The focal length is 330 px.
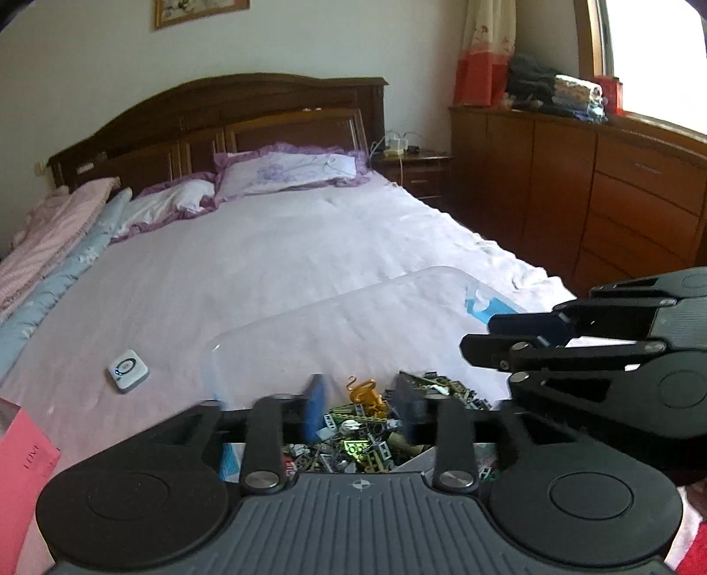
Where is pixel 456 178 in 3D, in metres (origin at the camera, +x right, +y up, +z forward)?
(0.617, 0.813, 1.987)

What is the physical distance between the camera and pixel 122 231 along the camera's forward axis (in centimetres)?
115.7

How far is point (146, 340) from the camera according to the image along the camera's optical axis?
51.4 centimetres

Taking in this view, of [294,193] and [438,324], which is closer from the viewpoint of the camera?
[438,324]

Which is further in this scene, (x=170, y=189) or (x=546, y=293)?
(x=170, y=189)

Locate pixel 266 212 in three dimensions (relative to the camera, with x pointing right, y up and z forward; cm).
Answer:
(-34.3, 32.9, 112.4)

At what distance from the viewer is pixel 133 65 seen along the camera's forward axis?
115.7 cm

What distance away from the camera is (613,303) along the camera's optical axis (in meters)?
0.124

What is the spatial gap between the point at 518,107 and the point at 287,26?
4.517 ft

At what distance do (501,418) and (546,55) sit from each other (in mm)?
2151

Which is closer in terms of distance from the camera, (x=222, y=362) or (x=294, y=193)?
(x=222, y=362)

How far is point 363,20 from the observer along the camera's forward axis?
143.1cm

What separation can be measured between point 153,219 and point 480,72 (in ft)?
6.351

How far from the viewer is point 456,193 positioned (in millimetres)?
2043

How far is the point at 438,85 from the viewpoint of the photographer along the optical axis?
69.54 inches

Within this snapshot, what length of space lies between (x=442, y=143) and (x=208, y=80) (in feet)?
4.961

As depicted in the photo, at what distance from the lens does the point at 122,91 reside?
1.213 meters

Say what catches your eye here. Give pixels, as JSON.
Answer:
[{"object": "clear plastic box", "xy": [354, 301]}, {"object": "pink carton", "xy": [22, 460]}]
